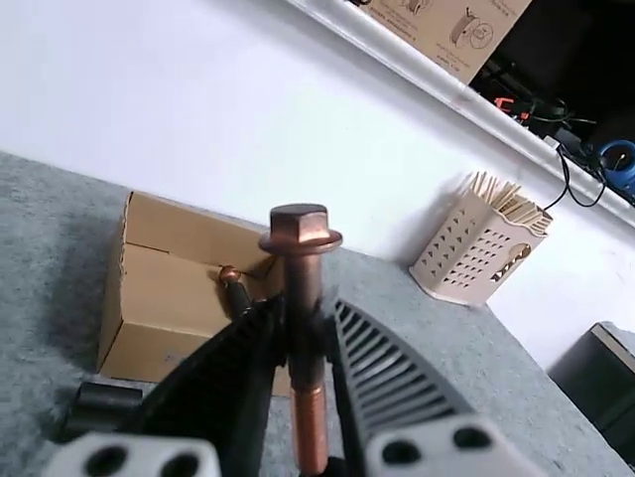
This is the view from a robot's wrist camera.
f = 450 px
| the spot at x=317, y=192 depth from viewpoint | 58.9 centimeters. |
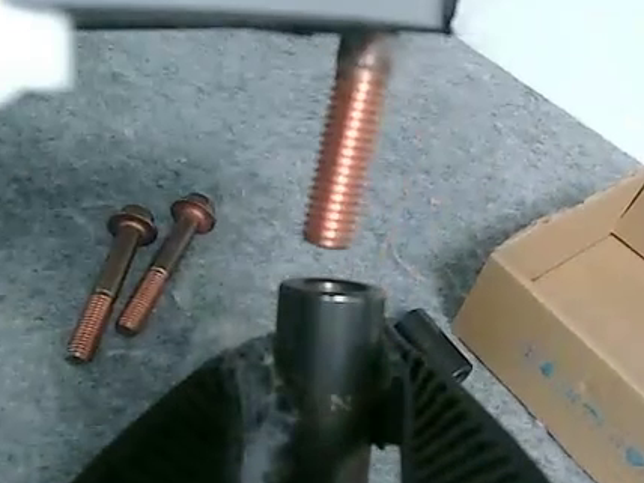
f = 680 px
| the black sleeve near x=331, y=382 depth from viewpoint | 10.9 centimeters. |
